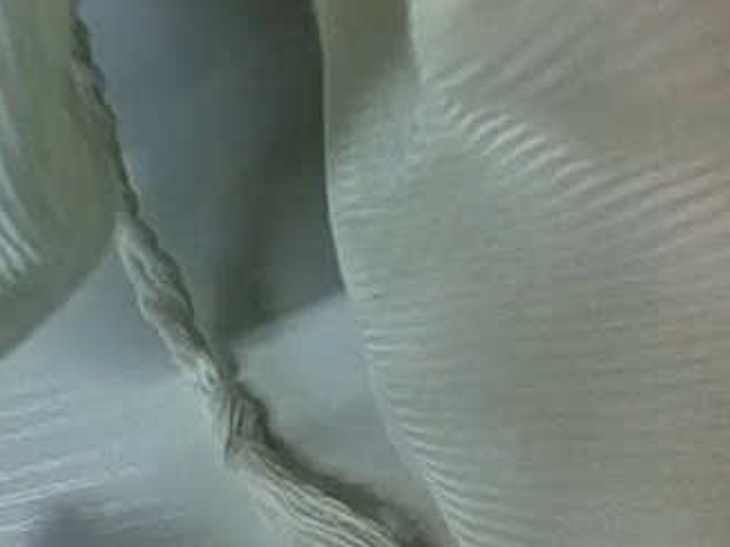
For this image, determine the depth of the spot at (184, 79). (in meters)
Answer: 0.147
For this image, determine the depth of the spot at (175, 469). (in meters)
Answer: 0.117
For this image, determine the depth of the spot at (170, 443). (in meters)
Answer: 0.118
